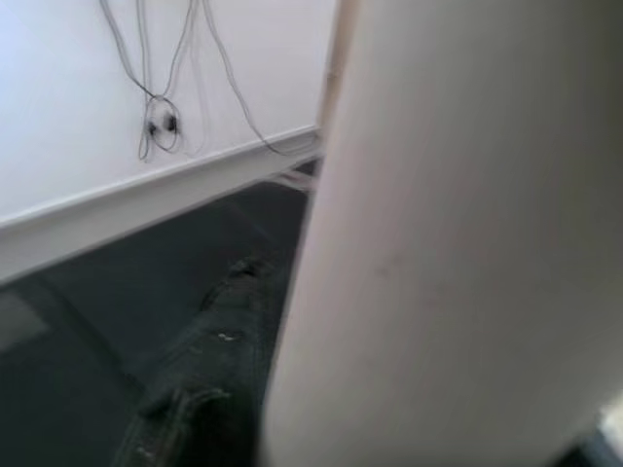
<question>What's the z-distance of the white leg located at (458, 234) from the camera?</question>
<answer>Approximately 4.2 cm.</answer>
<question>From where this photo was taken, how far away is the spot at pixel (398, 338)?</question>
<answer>The depth is 4.7 cm.</answer>
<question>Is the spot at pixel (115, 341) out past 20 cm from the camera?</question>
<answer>yep</answer>
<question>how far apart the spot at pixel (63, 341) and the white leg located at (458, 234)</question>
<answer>~36.1 cm</answer>
